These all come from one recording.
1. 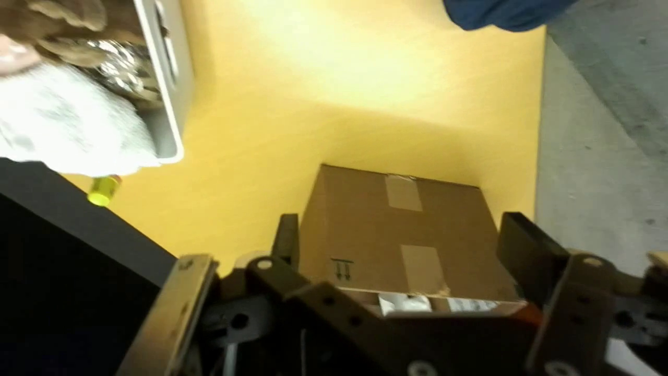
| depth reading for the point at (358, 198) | 707 millimeters |
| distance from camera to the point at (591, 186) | 615 millimeters |
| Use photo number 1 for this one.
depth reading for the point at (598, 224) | 638 millimeters |
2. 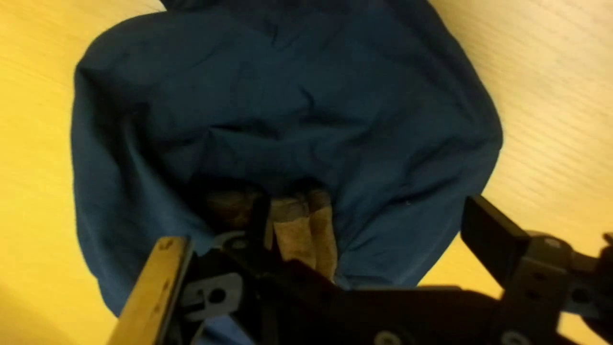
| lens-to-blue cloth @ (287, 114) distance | 261 millimeters |
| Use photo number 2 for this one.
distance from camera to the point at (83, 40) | 269 millimeters |
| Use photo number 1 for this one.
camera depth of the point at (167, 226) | 904 millimeters |
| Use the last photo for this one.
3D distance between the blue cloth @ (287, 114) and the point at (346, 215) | 95 millimeters |
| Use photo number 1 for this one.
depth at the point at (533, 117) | 681 millimeters |
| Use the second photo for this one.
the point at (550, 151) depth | 262 millimeters |
